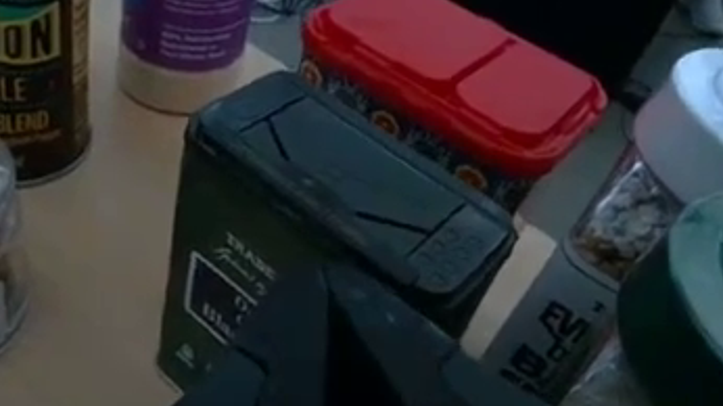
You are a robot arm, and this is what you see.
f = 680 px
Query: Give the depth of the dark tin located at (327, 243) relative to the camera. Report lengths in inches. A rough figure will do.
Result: From the lens, the dark tin located at (327, 243) is about 4 in away.
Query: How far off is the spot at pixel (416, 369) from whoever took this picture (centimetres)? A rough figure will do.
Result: The camera sees the spot at pixel (416, 369) at a depth of 7 cm.
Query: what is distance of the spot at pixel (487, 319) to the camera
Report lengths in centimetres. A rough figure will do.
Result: In camera coordinates, the spot at pixel (487, 319) has a depth of 21 cm.
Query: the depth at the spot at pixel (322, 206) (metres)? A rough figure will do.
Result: The spot at pixel (322, 206) has a depth from the camera of 0.11 m.
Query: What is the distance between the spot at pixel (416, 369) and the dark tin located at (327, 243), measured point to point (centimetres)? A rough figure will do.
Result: In the real scene, the spot at pixel (416, 369) and the dark tin located at (327, 243) are separated by 4 cm, point to point.
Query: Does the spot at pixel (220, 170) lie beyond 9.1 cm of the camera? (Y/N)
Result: Y
